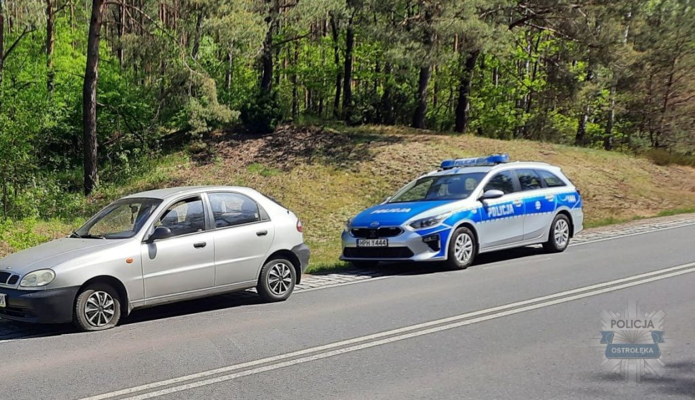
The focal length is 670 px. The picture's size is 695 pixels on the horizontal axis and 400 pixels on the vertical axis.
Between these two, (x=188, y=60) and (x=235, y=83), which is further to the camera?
(x=235, y=83)

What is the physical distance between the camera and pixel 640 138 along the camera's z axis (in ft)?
119

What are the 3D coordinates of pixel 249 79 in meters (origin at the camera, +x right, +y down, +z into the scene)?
(-5.85, -7.20, 39.91)

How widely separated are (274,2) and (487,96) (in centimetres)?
1677

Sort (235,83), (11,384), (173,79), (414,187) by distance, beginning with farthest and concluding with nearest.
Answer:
1. (235,83)
2. (173,79)
3. (414,187)
4. (11,384)

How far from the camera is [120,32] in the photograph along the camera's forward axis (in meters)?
31.5

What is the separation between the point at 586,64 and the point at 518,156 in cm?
690

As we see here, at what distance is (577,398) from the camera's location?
16.3ft

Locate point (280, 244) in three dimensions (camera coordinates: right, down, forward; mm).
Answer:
(-936, 627, 9367)

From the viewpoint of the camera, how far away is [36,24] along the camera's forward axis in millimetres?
18719

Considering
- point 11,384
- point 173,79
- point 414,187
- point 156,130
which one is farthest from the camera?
point 156,130

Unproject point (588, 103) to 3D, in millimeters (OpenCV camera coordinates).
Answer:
(12180, -4865, 33781)

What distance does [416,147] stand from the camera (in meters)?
26.5

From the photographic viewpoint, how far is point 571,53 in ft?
98.1

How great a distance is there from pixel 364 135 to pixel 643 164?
12288 mm

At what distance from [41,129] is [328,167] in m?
9.80

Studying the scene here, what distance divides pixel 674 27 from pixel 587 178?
1709cm

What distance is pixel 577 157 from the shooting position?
28.3 meters

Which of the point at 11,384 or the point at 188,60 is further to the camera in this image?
the point at 188,60

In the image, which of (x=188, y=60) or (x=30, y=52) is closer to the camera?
(x=188, y=60)

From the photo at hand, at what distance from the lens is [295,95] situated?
147 feet

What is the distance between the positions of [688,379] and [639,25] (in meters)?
33.7

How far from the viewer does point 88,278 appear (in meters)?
7.52
